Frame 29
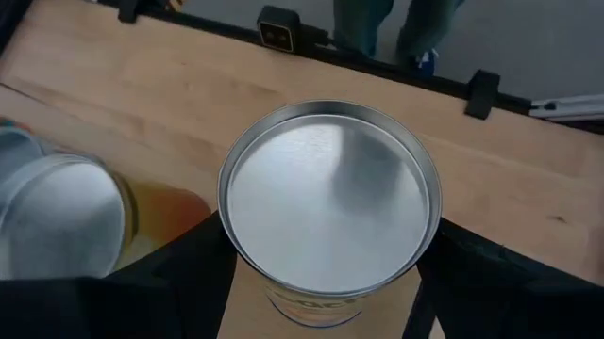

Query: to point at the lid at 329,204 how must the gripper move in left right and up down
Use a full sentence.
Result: In the wrist camera view, aligning the jaws with the lid at 329,204 takes a move of 0.2cm left and 1.3cm up.
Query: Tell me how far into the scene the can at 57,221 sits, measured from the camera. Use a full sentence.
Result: The distance from the camera to the can at 57,221 is 13.7cm.
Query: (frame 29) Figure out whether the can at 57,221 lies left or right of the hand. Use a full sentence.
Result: Relative to the gripper, the can at 57,221 is on the left.
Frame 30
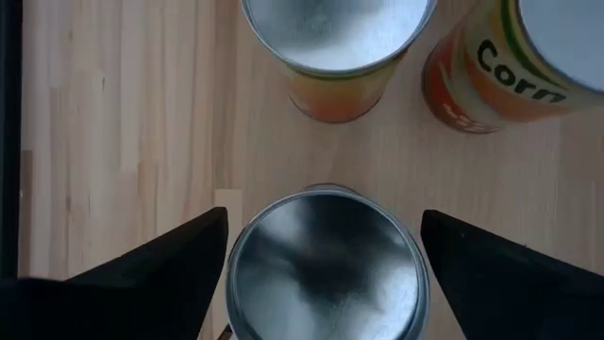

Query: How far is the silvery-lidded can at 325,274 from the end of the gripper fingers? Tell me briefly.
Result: Distance from the fingertips to the silvery-lidded can at 325,274: 1.7cm.
